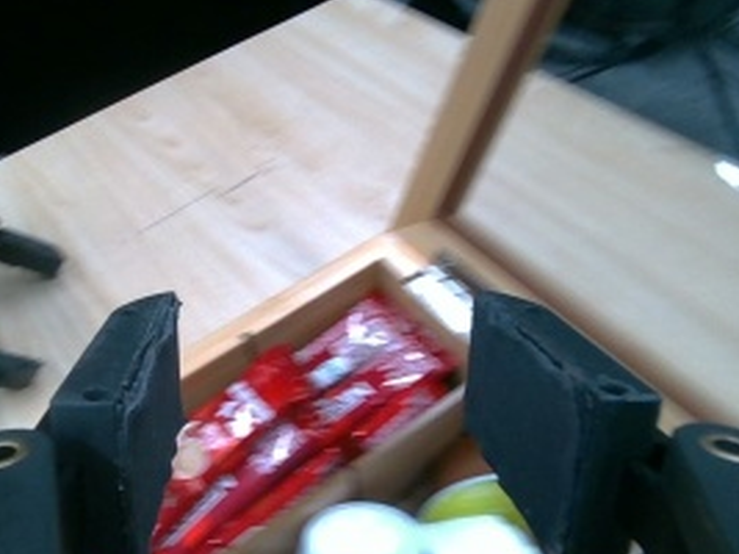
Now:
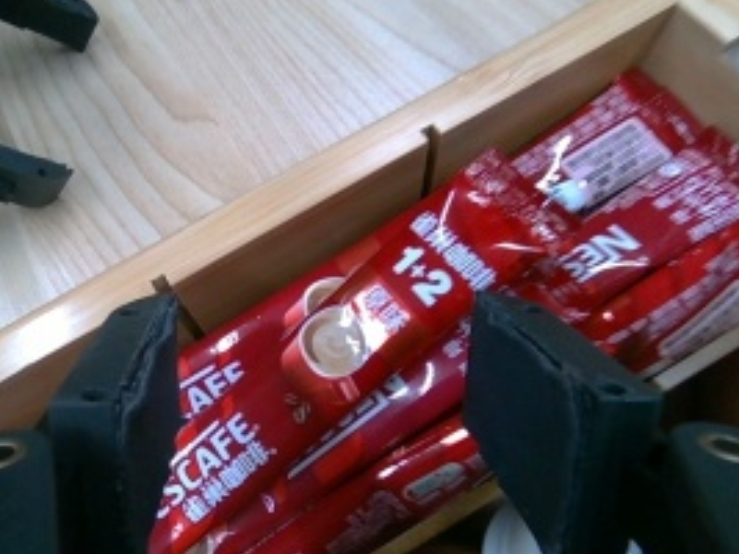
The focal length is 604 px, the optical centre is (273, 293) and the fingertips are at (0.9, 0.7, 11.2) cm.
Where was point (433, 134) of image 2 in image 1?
[249, 335]
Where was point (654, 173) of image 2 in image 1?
[384, 350]
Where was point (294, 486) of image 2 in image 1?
[167, 551]
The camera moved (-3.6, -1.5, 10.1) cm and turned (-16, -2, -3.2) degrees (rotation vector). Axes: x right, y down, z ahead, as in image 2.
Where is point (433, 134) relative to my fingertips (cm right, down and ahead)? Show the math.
Same point in image 1: (249, 335)
Lens distortion: small
Without the rotation = (249, 335) rotated by (16, 2, 3.2) degrees = (272, 164)
Disparity in x = 272 - 433 = -161 px
Pixels from centre = 272 - 273 = -1 px
Depth = (focal length * move right - pixels from centre * move ahead) / disparity = (604 * (-3.6) - (-1) * 10.1) / (-161) = (-2174.4 - (-10.1)) / (-161) = -2164.3 / (-161) = 13.4 cm
Right of the camera = (x - centre x) * depth / focal length = (433 - 273) * 13.4 / 604 = 3.5 cm
Down from the camera = (y - centre y) * depth / focal length = (134 - 293) * 13.4 / 604 = -3.5 cm
Offset = (right, down, depth) - fingertips = (3.5, -3.5, 13.4) - (0.9, 0.7, 11.2) = (2.6, -4.2, 2.2) cm
Between the fingers? no
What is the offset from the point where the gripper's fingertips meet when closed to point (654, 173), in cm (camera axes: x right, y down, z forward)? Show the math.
Same point in image 1: (384, 350)
Lens distortion: small
Without the rotation = (384, 350) rotated by (16, 2, 3.2) degrees = (409, 187)
Disparity in x = 409 - 654 = -245 px
Pixels from centre = 409 - 273 = 136 px
Depth = (focal length * move right - pixels from centre * move ahead) / disparity = (604 * (-3.6) - 136 * 10.1) / (-245) = (-2174.4 - 1373.6) / (-245) = -3548 / (-245) = 14.5 cm
Right of the camera = (x - centre x) * depth / focal length = (654 - 273) * 14.5 / 604 = 9.1 cm
Down from the camera = (y - centre y) * depth / focal length = (173 - 293) * 14.5 / 604 = -2.9 cm
Offset = (right, down, depth) - fingertips = (9.1, -2.9, 14.5) - (0.9, 0.7, 11.2) = (8.2, -3.6, 3.3) cm
Between the fingers? no
